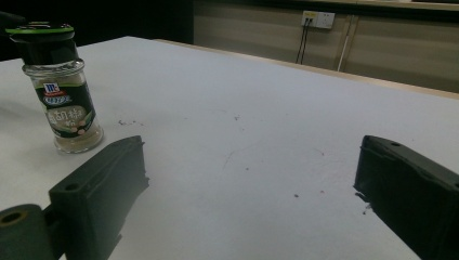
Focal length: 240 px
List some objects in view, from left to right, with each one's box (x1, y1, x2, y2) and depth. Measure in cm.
- glass spice jar: [6, 22, 103, 153]; 18.1 cm
- white power outlet: [301, 11, 335, 29]; 132.5 cm

